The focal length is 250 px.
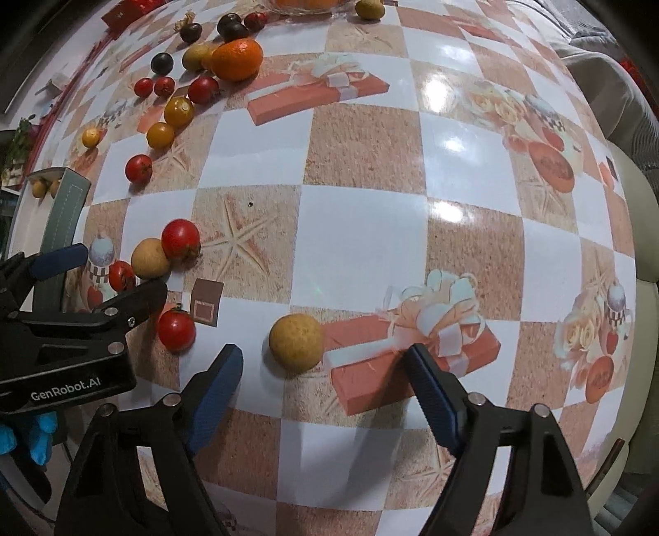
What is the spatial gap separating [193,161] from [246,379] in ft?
0.457

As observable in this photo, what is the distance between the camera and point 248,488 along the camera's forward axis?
117mm

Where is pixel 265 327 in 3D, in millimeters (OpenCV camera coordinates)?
(-30, 23, 127)

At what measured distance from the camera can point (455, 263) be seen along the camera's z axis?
120 millimetres

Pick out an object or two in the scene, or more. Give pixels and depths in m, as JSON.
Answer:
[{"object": "rough-skinned tan longan", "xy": [295, 341], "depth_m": 0.104}]

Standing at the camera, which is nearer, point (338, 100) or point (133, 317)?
point (133, 317)

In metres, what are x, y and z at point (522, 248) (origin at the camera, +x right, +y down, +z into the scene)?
(0.119, -0.019, 0.116)

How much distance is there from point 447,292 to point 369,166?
0.079 metres

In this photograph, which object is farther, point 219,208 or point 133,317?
point 219,208

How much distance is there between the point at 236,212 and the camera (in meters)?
0.131

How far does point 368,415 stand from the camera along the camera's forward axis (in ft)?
0.390

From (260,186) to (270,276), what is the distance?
0.051 metres

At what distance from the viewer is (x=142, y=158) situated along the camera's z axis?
126 millimetres

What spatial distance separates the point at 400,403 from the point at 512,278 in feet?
0.312

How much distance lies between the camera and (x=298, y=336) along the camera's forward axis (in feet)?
0.341

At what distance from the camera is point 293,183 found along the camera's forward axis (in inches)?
5.10

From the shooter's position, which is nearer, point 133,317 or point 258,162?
point 133,317

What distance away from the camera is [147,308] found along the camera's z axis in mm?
108
